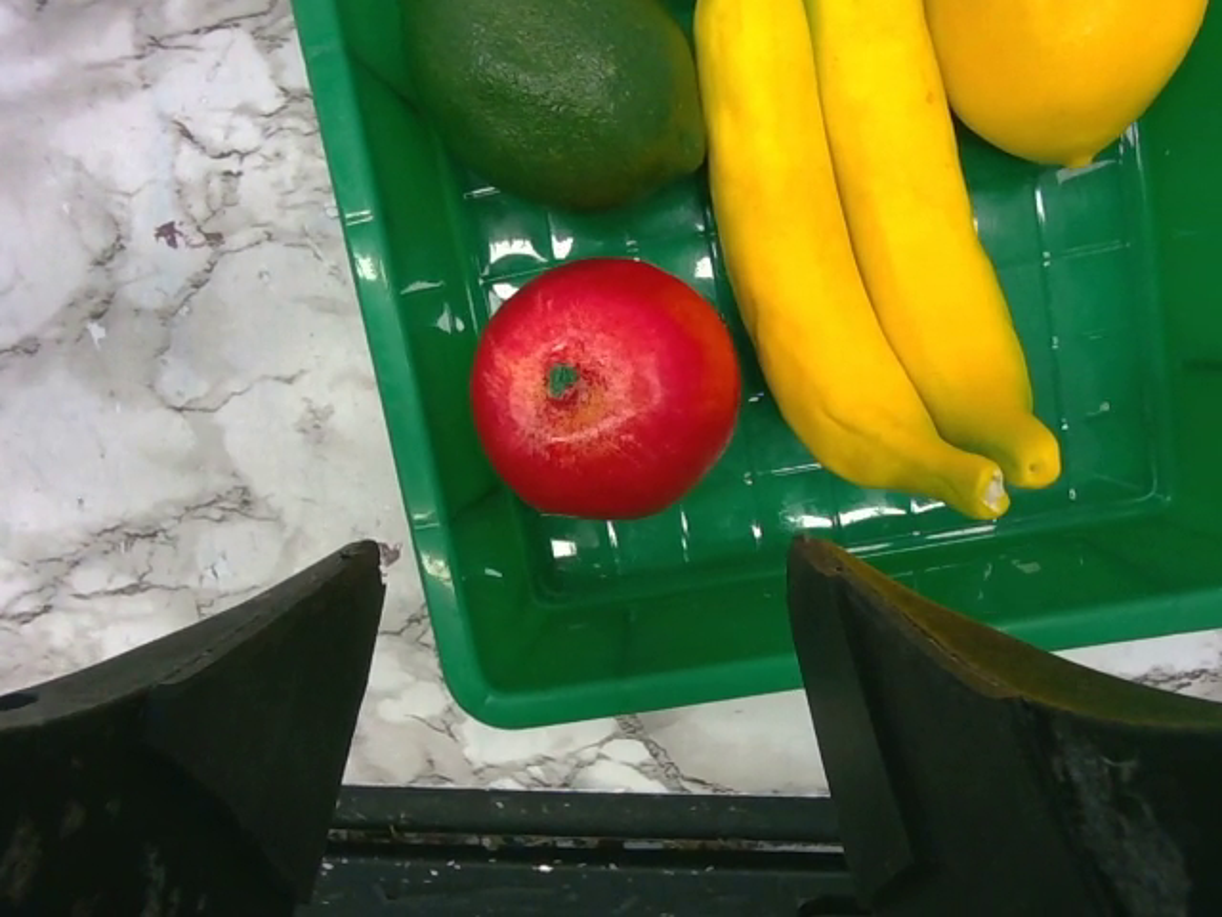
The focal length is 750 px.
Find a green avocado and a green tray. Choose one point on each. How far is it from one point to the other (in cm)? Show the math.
Green avocado: at (566, 100), depth ≈ 18.5 cm
Green tray: at (566, 619), depth ≈ 25.6 cm
Offset across the image ≈ 14.3 cm
Depth offset = 25.6 - 18.5 = 7.1 cm
Distance = √(offset across the image² + depth offset²) = √(14.3² + 7.1²) = 16.0 cm
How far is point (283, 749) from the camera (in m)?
0.105
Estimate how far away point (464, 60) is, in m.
0.186
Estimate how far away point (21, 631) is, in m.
0.290
